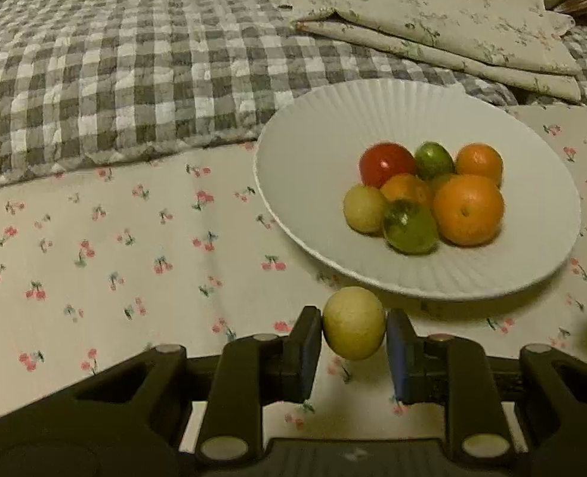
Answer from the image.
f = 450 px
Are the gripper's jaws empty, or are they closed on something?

Closed on something

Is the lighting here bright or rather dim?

Rather dim

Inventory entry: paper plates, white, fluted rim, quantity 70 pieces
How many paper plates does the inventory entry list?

70 pieces

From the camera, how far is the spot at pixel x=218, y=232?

0.272 m

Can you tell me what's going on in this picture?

A black gripper holds a small round yellowish item in front of a white plate of colourful round fruit or tomatoes, on a cloth with a small red print.

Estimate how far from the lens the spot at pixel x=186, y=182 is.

0.295 m

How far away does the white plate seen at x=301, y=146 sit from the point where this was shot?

0.289 m

